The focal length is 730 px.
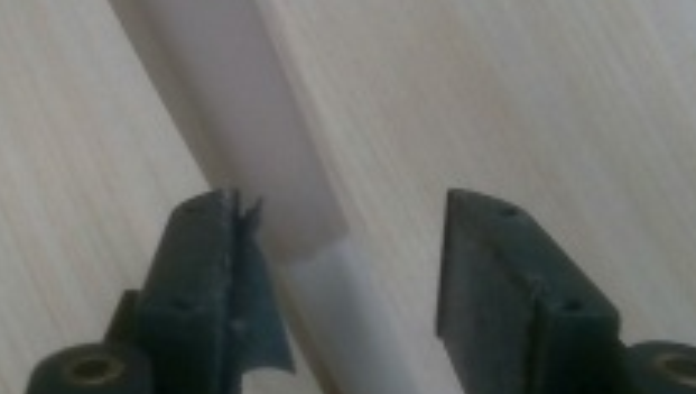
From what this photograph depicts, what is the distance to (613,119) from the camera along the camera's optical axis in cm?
17.0

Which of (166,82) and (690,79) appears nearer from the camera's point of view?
(166,82)

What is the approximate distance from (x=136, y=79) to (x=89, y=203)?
0.092 ft

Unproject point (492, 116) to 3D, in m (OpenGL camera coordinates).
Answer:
(0.031, 0.018, -0.164)

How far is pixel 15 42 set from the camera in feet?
0.479

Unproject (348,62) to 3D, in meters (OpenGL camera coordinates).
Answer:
(0.000, 0.029, -0.160)

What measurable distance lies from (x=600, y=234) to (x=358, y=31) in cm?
6.8

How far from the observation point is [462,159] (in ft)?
0.528

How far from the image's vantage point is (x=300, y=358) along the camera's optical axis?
0.474 ft

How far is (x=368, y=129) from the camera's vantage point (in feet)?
0.518

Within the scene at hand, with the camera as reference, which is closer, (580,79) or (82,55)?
(82,55)

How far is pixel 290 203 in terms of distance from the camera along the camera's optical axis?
14.9 centimetres

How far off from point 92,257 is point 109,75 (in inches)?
1.51

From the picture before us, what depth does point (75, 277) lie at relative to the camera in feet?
0.455

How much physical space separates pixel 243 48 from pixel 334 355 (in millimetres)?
67

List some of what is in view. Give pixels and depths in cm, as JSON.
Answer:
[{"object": "tan handle", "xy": [213, 31], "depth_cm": 15.4}]

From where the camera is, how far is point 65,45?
0.148 m
